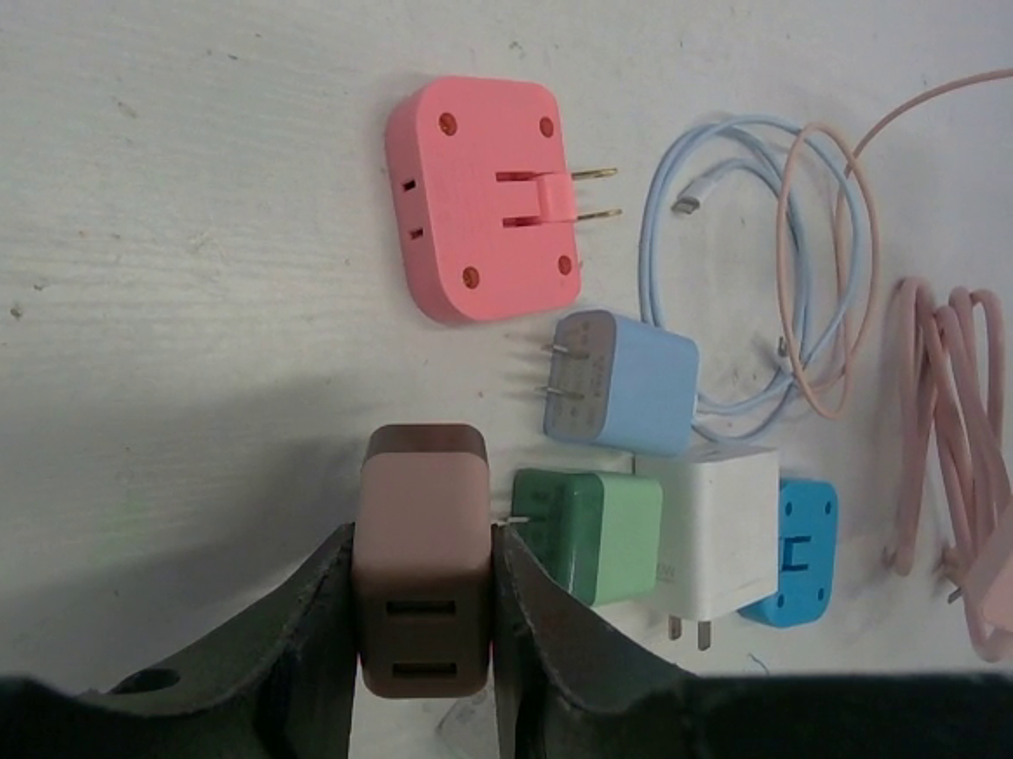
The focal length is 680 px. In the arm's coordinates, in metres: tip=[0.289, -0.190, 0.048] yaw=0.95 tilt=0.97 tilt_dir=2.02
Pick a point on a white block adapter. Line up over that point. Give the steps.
White block adapter: at (717, 557)
Where the gripper would land: (347, 510)
Gap right in the picture ≈ 0.124 m
Gap up in the picture ≈ -0.024 m
Picture right, in the arm's axes = (cos(yaw), sin(yaw)) = (cos(0.95), sin(0.95)) = (0.582, 0.813)
Picture up, in the arm's axes = (-sin(yaw), cos(yaw)) = (-0.813, 0.582)
Move = gap right × picture right + gap up × picture up = 0.124 × (0.582, 0.813) + (-0.024) × (-0.813, 0.582) = (0.092, 0.087) m
Target = tip + move = (0.289, -0.190) + (0.092, 0.087) = (0.381, -0.103) m
Length of the move = √(0.092² + 0.087²) = 0.127 m
Lined up before the move (within 0.02 m)? 0.127 ≥ 0.02, so no
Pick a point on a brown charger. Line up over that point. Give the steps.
Brown charger: at (423, 523)
Where the gripper would land: (347, 510)
Gap right in the picture ≈ -0.013 m, after correcting for the viewing angle (in raw pixels, the point is right of the landing spot)
Gap up in the picture ≈ 0.007 m
Picture right, in the arm's axes = (cos(yaw), sin(yaw)) = (cos(0.95), sin(0.95)) = (0.582, 0.813)
Picture up, in the arm's axes = (-sin(yaw), cos(yaw)) = (-0.813, 0.582)
Move = gap right × picture right + gap up × picture up = -0.013 × (0.582, 0.813) + 0.007 × (-0.813, 0.582) = (-0.013, -0.006) m
Target = tip + move = (0.289, -0.190) + (-0.013, -0.006) = (0.276, -0.196) m
Length of the move = √((-0.013)² + (-0.006)²) = 0.014 m
Lined up before the move (within 0.02 m)? 0.014 < 0.02, so yes
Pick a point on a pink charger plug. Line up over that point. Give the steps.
Pink charger plug: at (481, 181)
Where the gripper would land: (347, 510)
Gap right in the picture ≈ 0.030 m
Gap up in the picture ≈ 0.088 m
Picture right, in the arm's axes = (cos(yaw), sin(yaw)) = (cos(0.95), sin(0.95)) = (0.582, 0.813)
Picture up, in the arm's axes = (-sin(yaw), cos(yaw)) = (-0.813, 0.582)
Move = gap right × picture right + gap up × picture up = 0.030 × (0.582, 0.813) + 0.088 × (-0.813, 0.582) = (-0.054, 0.076) m
Target = tip + move = (0.289, -0.190) + (-0.054, 0.076) = (0.235, -0.114) m
Length of the move = √((-0.054)² + 0.076²) = 0.093 m
Lined up before the move (within 0.02 m)? 0.093 ≥ 0.02, so no
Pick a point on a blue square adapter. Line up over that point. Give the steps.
Blue square adapter: at (623, 375)
Where the gripper would land: (347, 510)
Gap right in the picture ≈ 0.078 m
Gap up in the picture ≈ 0.037 m
Picture right, in the arm's axes = (cos(yaw), sin(yaw)) = (cos(0.95), sin(0.95)) = (0.582, 0.813)
Picture up, in the arm's axes = (-sin(yaw), cos(yaw)) = (-0.813, 0.582)
Move = gap right × picture right + gap up × picture up = 0.078 × (0.582, 0.813) + 0.037 × (-0.813, 0.582) = (0.015, 0.085) m
Target = tip + move = (0.289, -0.190) + (0.015, 0.085) = (0.304, -0.105) m
Length of the move = √(0.015² + 0.085²) = 0.086 m
Lined up before the move (within 0.02 m)? 0.086 ≥ 0.02, so no
